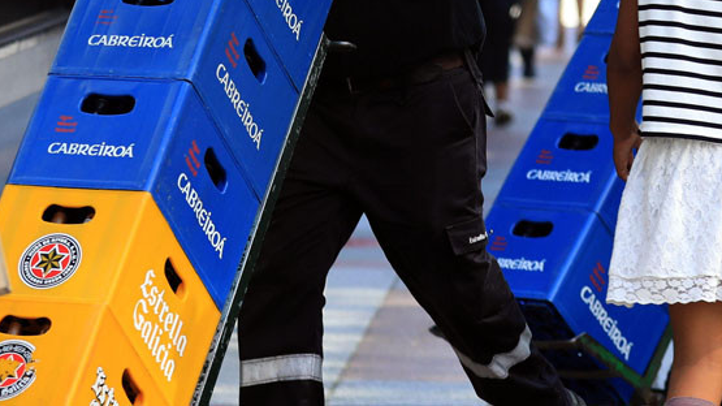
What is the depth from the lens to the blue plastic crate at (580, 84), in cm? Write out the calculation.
Edges: (586, 33), (586, 120)
Actual size parallel to the image plane ≈ 23.4 cm
Apparent size = 120 - 33 = 87 px
Focal length ≈ 3490 px
Depth = focal length · actual size / apparent size = 3490 · 23.4 / 87 = 938.7 cm
